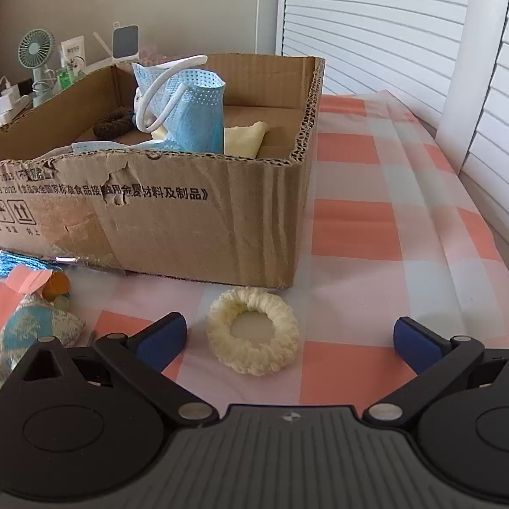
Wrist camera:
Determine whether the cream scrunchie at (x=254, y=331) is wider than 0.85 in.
yes
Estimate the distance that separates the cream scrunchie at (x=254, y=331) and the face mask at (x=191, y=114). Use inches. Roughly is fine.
about 4 in
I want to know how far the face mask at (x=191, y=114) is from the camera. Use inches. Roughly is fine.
about 5 in
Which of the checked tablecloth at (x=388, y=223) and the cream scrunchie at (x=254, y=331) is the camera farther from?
the checked tablecloth
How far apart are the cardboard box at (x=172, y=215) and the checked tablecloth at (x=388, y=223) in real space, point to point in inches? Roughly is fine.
about 5 in
